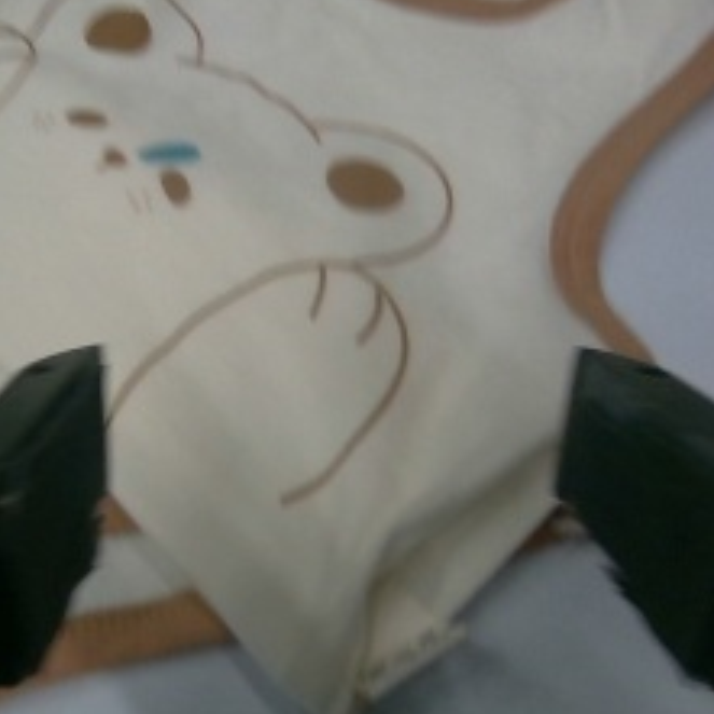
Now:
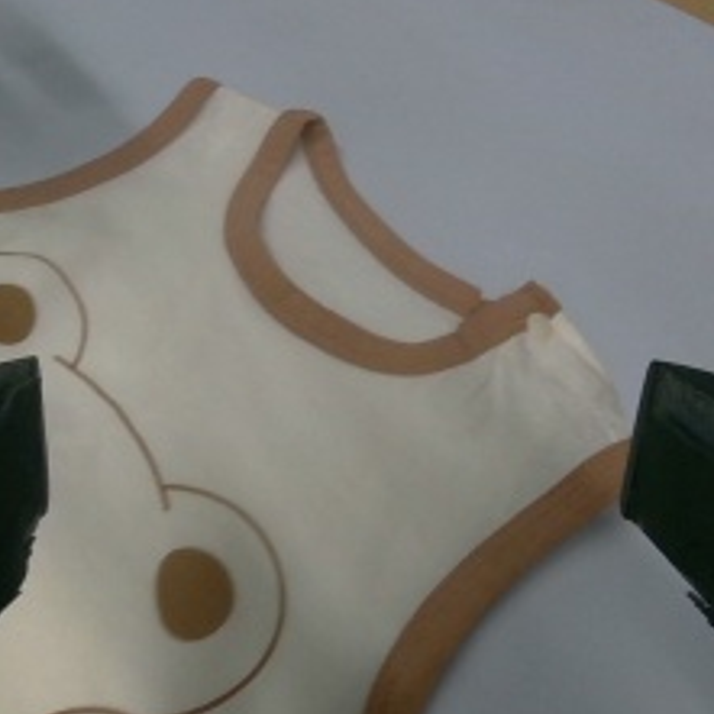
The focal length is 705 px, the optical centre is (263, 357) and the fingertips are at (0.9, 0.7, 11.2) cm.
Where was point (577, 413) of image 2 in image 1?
[698, 4]
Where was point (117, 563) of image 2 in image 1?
[285, 178]
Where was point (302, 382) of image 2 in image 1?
[418, 41]
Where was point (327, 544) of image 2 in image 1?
[476, 143]
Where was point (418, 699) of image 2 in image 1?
[597, 228]
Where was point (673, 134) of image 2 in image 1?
out of view
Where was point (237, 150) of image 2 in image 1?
out of view
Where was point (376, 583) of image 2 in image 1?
[531, 159]
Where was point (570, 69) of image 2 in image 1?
out of view
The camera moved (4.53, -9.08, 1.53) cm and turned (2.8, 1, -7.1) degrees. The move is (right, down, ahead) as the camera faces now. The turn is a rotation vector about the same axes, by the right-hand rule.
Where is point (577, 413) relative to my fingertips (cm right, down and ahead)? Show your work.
Same point in image 1: (698, 4)
Lens distortion: small
Corrected for the turn = (698, 4) rotated by (-2.8, -1, 7.1) degrees = (709, 103)
Parallax in y = 103 - 413 = -310 px
Pixels from centre = 103 - 357 = -254 px
Depth = (focal length * move down - pixels from centre * move ahead) / parallax = (705 * (-9.08) - (-254) * 1.53) / (-310) = (-6401.4 - (-388.62)) / (-310) = -6012.78 / (-310) = 19.4 cm
Right of the camera = (x - centre x) * depth / focal length = (577 - 263) * 19.4 / 705 = 8.6 cm
Down from the camera = (y - centre y) * depth / focal length = (413 - 357) * 19.4 / 705 = 1.5 cm
From the fingertips = (right, down, depth) - fingertips = (8.6, 1.5, 19.4) - (0.9, 0.7, 11.2) = (7.7, 0.8, 8.2) cm
Between the fingers? no
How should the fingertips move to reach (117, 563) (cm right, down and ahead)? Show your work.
Same point in image 1: (285, 178)
Lens distortion: small
Corrected for the turn = (285, 178) rotated by (-2.8, -1, 7.1) degrees = (292, 218)
Parallax in y = 218 - 563 = -345 px
Pixels from centre = 218 - 357 = -139 px
Depth = (focal length * move down - pixels from centre * move ahead) / parallax = (705 * (-9.08) - (-139) * 1.53) / (-345) = (-6401.4 - (-212.67)) / (-345) = -6188.73 / (-345) = 17.9 cm
Right of the camera = (x - centre x) * depth / focal length = (117 - 263) * 17.9 / 705 = -3.7 cm
Down from the camera = (y - centre y) * depth / focal length = (563 - 357) * 17.9 / 705 = 5.2 cm
From the fingertips = (right, down, depth) - fingertips = (-3.7, 5.2, 17.9) - (0.9, 0.7, 11.2) = (-4.6, 4.5, 6.7) cm
Between the fingers? no
